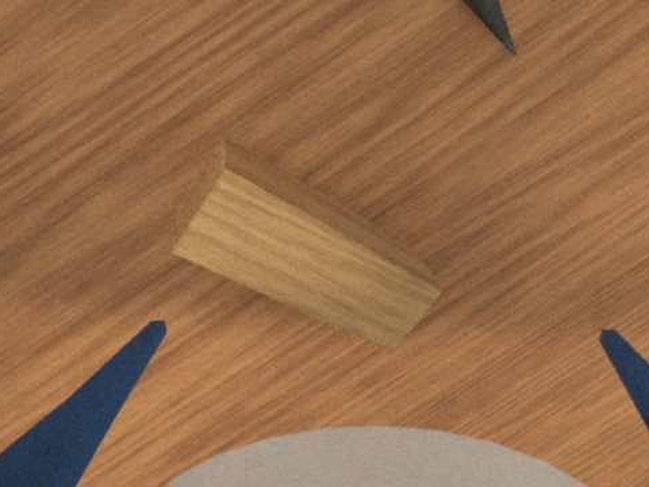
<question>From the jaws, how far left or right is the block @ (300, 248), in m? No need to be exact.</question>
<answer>left 0.03 meters</answer>
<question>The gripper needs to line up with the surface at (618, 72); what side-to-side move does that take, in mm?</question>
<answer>right 101 millimeters</answer>
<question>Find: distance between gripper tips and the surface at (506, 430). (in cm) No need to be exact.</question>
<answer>about 22 centimeters</answer>
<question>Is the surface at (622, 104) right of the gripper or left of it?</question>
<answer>right</answer>
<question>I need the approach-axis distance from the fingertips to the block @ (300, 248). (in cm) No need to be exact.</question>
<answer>about 5 centimeters</answer>
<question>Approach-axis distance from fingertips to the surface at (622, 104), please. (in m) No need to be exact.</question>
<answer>about 0.14 meters</answer>
